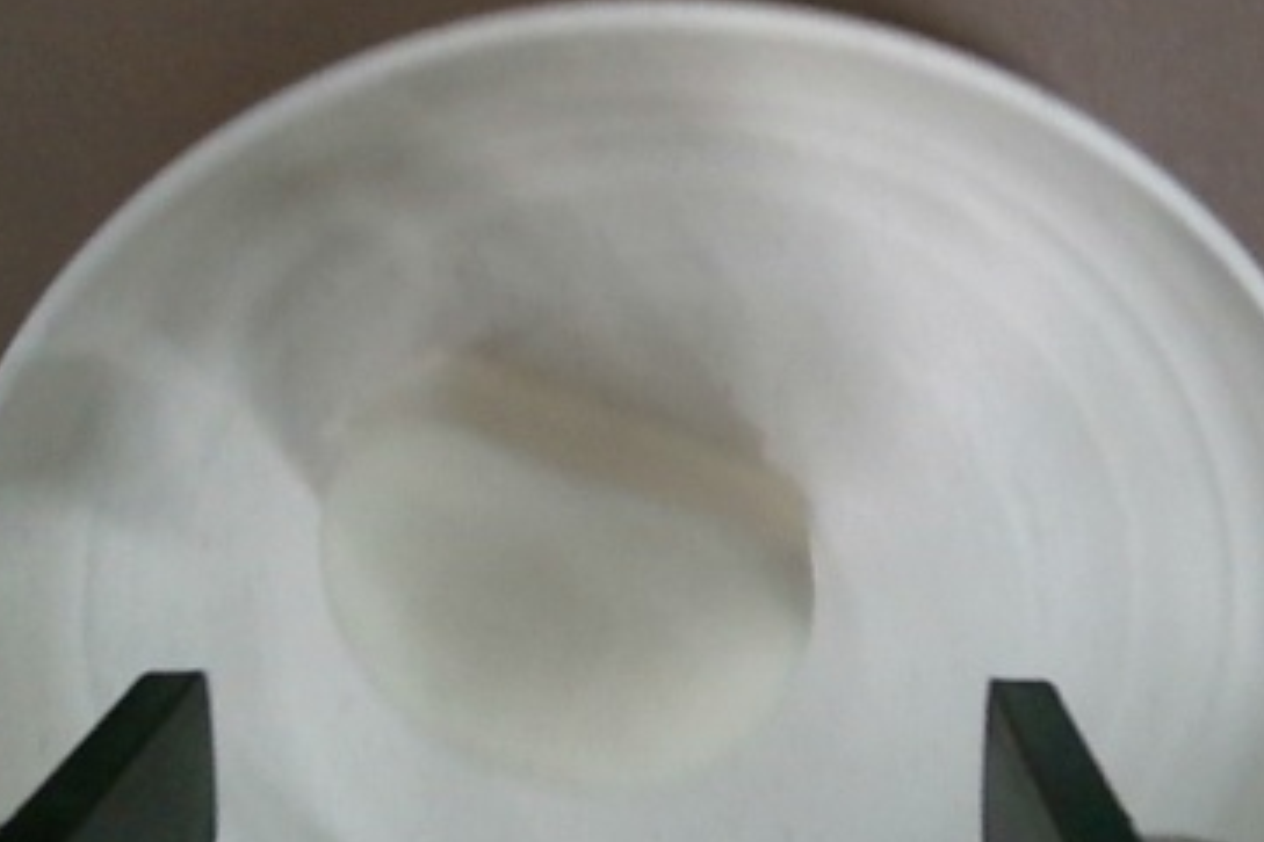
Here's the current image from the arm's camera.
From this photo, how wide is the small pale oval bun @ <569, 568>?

~7.4 centimeters

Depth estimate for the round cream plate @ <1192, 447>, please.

~19.0 centimeters

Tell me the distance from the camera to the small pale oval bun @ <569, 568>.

~19.5 centimeters

